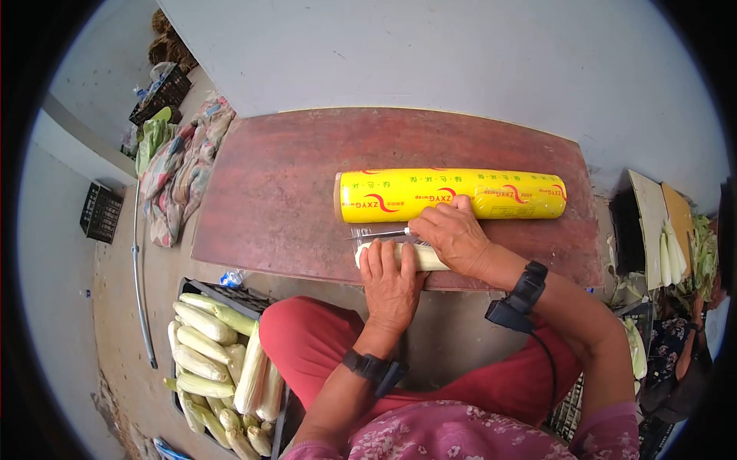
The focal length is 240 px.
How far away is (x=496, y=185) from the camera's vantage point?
334mm

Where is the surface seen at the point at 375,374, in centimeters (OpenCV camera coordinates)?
(-0.2, 20.5, 30.7)

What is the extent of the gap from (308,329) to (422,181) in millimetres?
273

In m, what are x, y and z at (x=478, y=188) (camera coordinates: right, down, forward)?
(0.155, -0.074, 0.334)

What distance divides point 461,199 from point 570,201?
0.338 meters

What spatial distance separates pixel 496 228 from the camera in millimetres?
402

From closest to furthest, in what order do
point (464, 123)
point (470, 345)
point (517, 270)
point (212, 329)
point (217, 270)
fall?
point (517, 270)
point (212, 329)
point (464, 123)
point (470, 345)
point (217, 270)

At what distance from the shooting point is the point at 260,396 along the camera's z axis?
0.326 m

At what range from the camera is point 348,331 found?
0.383 meters

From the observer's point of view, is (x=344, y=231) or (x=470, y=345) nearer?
(x=344, y=231)

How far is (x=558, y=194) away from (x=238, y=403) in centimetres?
69.3

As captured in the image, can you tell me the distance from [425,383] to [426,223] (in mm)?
542

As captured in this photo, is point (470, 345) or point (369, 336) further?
point (470, 345)

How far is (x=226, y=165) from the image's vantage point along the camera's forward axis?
48.0 centimetres

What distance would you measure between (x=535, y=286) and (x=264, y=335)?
1.236ft

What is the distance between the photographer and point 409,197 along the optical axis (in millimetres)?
345

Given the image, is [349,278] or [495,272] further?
[349,278]

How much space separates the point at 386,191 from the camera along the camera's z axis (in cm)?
34.7

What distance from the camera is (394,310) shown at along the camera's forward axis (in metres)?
0.335

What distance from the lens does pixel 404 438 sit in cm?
21.4

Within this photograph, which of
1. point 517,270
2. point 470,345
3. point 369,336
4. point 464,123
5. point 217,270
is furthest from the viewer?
point 217,270

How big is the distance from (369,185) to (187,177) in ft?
2.865

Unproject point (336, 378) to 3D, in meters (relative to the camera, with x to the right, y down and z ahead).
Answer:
(-0.060, 0.208, 0.297)
